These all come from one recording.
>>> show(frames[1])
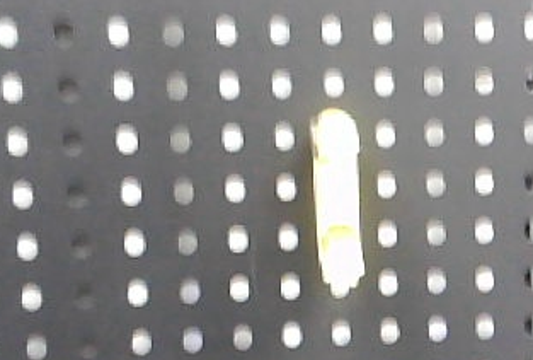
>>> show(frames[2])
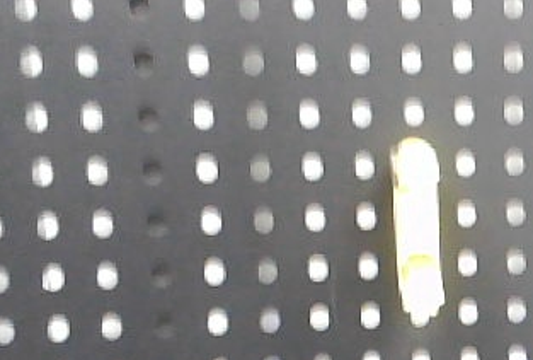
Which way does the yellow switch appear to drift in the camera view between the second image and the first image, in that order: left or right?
Left.
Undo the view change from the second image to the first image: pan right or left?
Left.
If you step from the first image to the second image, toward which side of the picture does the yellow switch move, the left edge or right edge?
Right edge.
